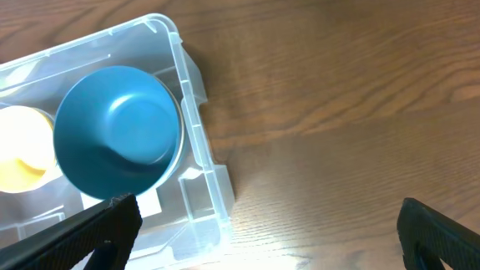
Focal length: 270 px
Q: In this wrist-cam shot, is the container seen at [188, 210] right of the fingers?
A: No.
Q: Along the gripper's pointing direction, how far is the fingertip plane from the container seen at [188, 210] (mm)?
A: 245
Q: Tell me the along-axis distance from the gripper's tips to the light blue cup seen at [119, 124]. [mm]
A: 282
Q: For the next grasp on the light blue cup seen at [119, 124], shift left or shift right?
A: left
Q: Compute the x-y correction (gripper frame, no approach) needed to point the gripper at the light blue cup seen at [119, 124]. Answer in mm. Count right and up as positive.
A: (-214, -100)
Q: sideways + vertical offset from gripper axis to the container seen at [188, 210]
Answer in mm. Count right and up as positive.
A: (-119, -228)
